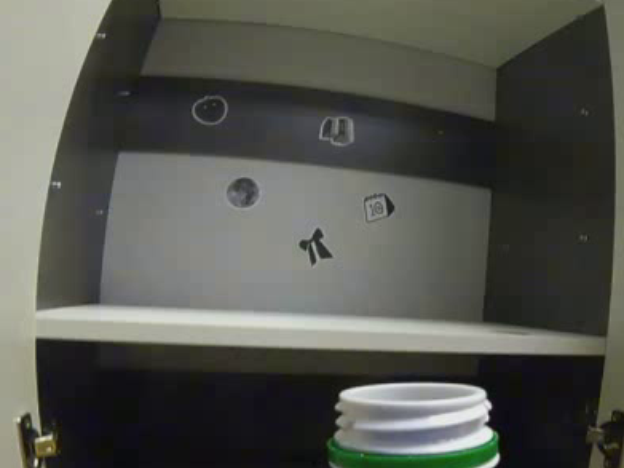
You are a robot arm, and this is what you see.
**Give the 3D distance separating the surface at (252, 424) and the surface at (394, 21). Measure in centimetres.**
about 62.6 cm

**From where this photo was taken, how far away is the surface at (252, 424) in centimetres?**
about 58.8 cm

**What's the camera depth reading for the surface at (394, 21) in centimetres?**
about 64.9 cm

